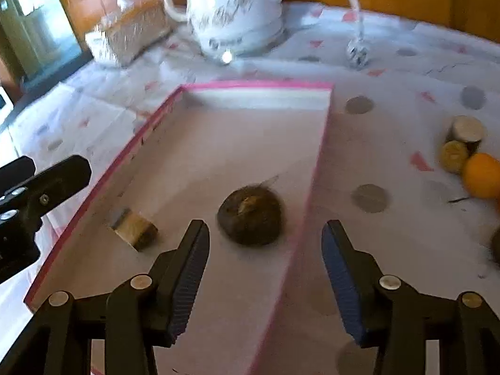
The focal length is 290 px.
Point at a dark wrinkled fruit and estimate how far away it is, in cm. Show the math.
Pixel: (251, 218)
Opposite edges: (217, 216), (282, 216)
Apparent size = 282 - 217 = 65 px
True size ≈ 4.6 cm
Depth = focal length * true size / apparent size = 290 * 4.6 / 65 = 20.5 cm
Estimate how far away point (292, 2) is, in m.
0.50
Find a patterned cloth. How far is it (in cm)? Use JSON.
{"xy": [382, 180], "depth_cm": 22.1}
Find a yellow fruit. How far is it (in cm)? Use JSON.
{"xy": [484, 176], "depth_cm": 17.7}
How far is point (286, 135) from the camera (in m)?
0.28
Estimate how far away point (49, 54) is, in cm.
295.4
